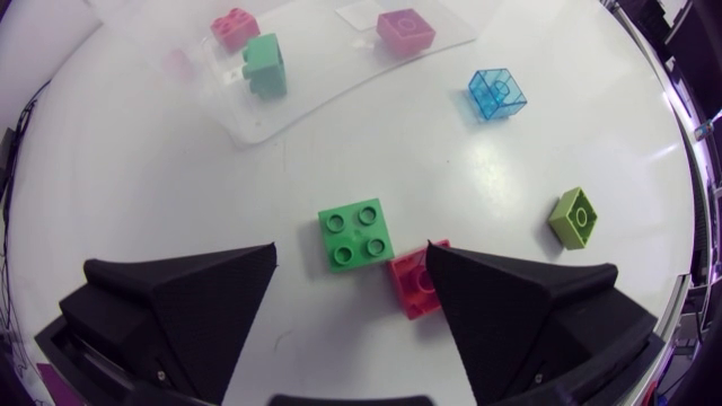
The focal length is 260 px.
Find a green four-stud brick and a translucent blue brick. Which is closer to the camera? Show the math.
Green four-stud brick: pixel (355, 236), depth ≈ 12.3 cm
Translucent blue brick: pixel (496, 93), depth ≈ 14.6 cm
Depths: 12.3 < 14.6
Closer: green four-stud brick
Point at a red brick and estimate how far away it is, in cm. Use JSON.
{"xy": [416, 283], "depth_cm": 11.3}
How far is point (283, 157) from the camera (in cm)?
15.4
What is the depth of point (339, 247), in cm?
11.8
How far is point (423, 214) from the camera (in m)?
0.145
